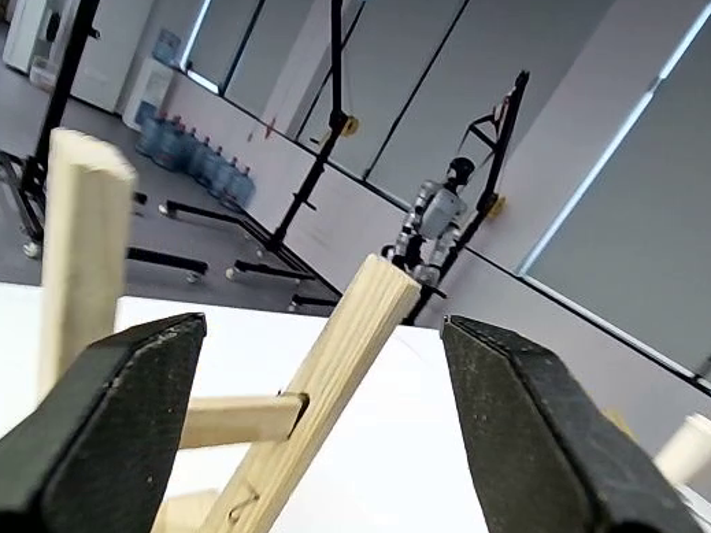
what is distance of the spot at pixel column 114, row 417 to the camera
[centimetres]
5.9 centimetres.
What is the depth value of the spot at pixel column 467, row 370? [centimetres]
8.7 centimetres.
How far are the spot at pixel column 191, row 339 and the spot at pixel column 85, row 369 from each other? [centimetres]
2.7 centimetres.
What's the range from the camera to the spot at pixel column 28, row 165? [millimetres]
1983 millimetres.
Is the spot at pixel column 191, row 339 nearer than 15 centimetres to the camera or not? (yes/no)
Yes.
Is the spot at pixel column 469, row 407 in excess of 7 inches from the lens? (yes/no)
No.
